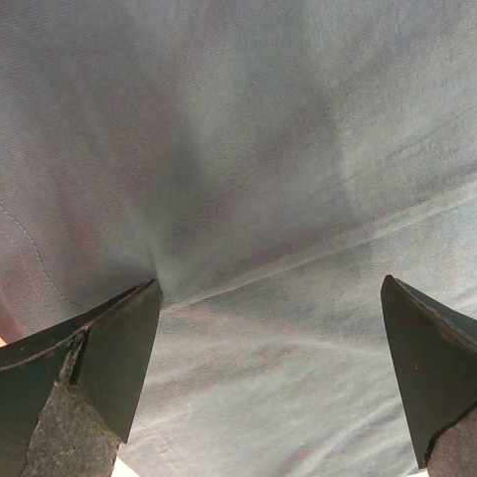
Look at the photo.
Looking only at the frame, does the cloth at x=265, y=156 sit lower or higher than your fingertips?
Higher.
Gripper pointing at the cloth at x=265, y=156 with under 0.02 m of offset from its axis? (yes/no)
no
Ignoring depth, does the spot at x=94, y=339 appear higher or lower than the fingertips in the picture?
Lower.
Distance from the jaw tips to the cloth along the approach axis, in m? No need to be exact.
0.03 m.
